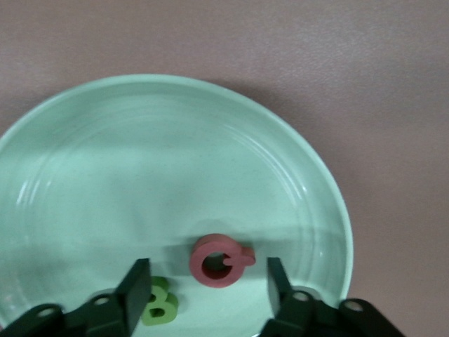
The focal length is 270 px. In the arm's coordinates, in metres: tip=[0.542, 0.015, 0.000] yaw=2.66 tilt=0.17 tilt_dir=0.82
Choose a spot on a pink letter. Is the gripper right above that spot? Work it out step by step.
Pink letter: at (217, 262)
Where the gripper would land: (208, 268)
Error right in the image ≈ 0.006 m
Error up in the image ≈ 0.004 m
Image right, in the arm's axes = (cos(yaw), sin(yaw)) = (cos(2.66), sin(2.66)) = (-0.886, 0.463)
Image up, in the arm's axes = (-sin(yaw), cos(yaw)) = (-0.463, -0.886)
Move = error right * image right + error up * image up = 0.006 * (-0.886, 0.463) + 0.004 * (-0.463, -0.886) = (-0.007, -0.001) m
Goal = tip + move = (0.542, 0.015) + (-0.007, -0.001) = (0.535, 0.014) m
Length of the move = sqrt((-0.007)^2 + (-0.001)^2) = 0.007 m
Lined up (within 0.02 m)? 0.007 < 0.02, so yes
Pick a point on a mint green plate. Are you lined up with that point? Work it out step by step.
Mint green plate: at (140, 162)
Where the gripper would land: (208, 268)
Error right in the image ≈ -0.036 m
Error up in the image ≈ 0.066 m
Image right, in the arm's axes = (cos(yaw), sin(yaw)) = (cos(2.66), sin(2.66)) = (-0.886, 0.463)
Image up, in the arm's axes = (-sin(yaw), cos(yaw)) = (-0.463, -0.886)
Move = error right * image right + error up * image up = -0.036 * (-0.886, 0.463) + 0.066 * (-0.463, -0.886) = (0.001, -0.075) m
Goal = tip + move = (0.542, 0.015) + (0.001, -0.075) = (0.543, -0.060) m
Length of the move = sqrt(0.001^2 + (-0.075)^2) = 0.075 m
Lined up (within 0.02 m)? 0.075 >= 0.02, so no
